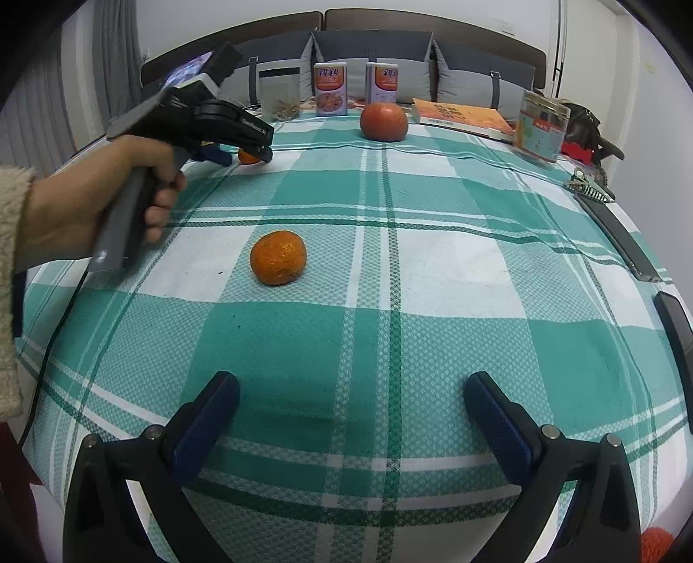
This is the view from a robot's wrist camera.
Operator: Any idea how far the desk seen at (433, 277) is from the point at (537, 235), in mm?
Robot: 123
Operator: Need to know if the desk seen at (433, 277) is further from the camera than the point at (499, 451).
Robot: yes
Operator: dist the point at (379, 370) to the point at (467, 285), in mm?
Robot: 75
Operator: Using depth, how far is the point at (290, 417) from the point at (318, 325), in mm?
Robot: 47
